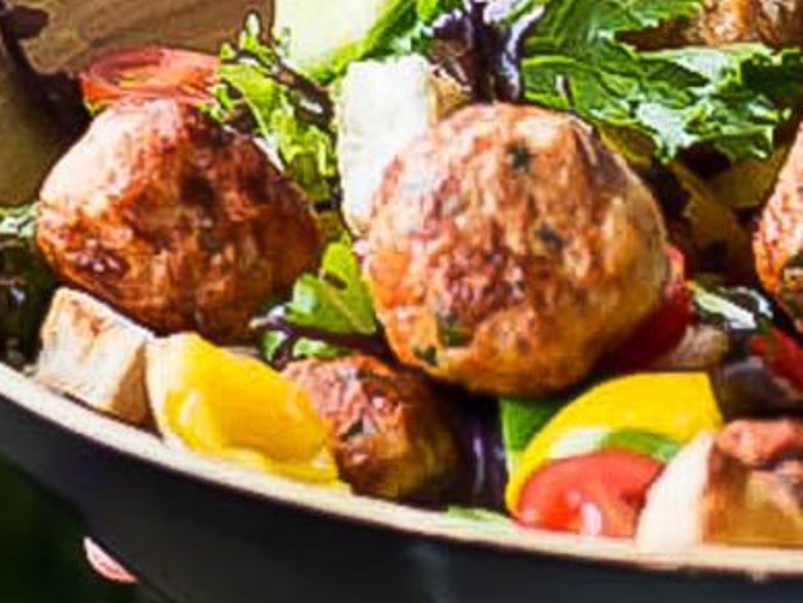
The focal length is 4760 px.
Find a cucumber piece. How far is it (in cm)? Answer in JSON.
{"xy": [331, 11], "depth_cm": 72.8}
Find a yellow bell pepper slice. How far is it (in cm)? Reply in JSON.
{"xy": [622, 411], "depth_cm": 62.8}
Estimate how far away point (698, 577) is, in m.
0.56
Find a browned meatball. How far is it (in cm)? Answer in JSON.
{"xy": [510, 248], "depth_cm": 62.8}
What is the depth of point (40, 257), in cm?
68.4
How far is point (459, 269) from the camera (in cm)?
63.0
